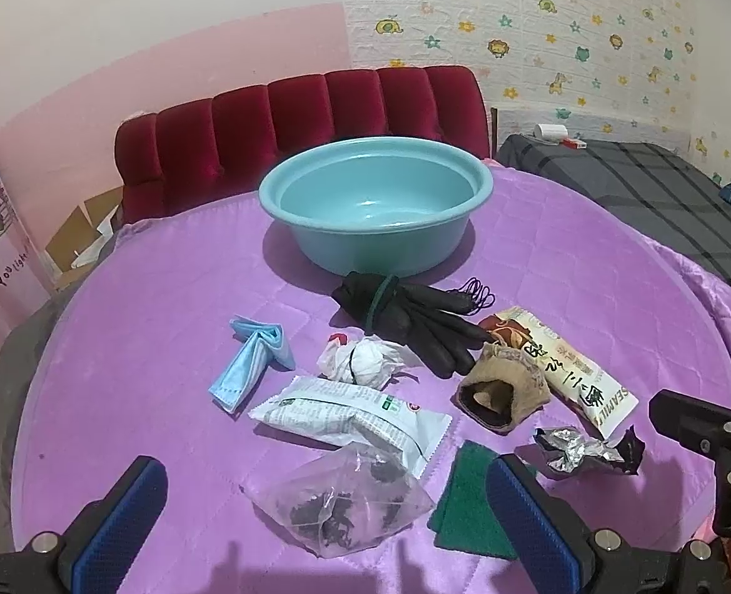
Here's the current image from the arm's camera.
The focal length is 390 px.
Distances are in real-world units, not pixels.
Operator: How distant is the point at (584, 92) from the point at (453, 242)? Tell me briefly.
Robot: About 60.8 inches, straight-line.
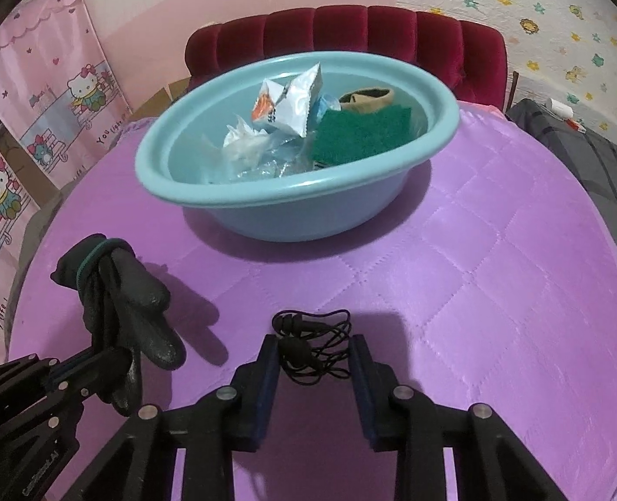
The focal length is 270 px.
Operator: How distant is the point at (310, 476) from the point at (522, 266)? Tell me briefly.
Robot: About 8.8 inches, straight-line.
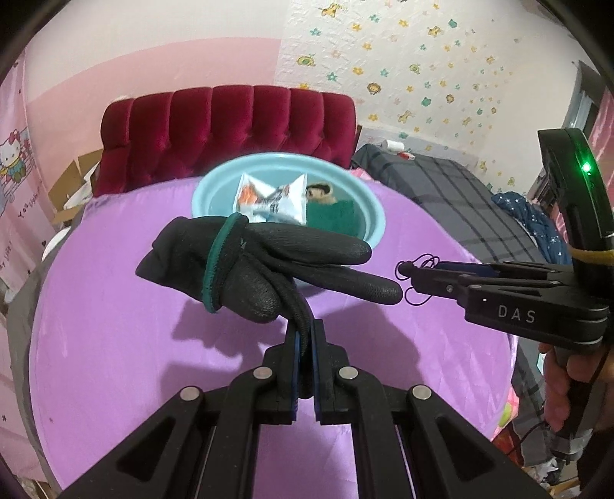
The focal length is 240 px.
Operator: How distant is the point at (301, 179) from the point at (264, 248)? Tell me briefly.
Robot: About 8.9 inches, straight-line.
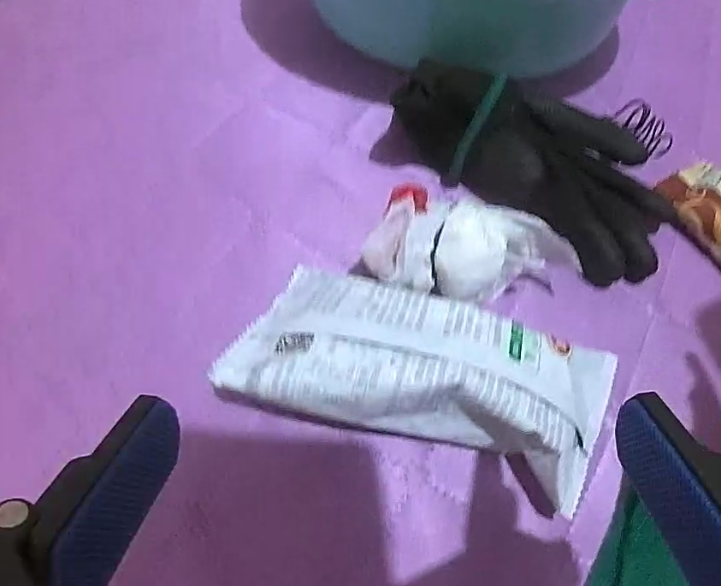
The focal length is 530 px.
Operator: How distant is the point at (2, 295) from the point at (558, 556)? Tell me briefly.
Robot: About 10.2 inches, straight-line.
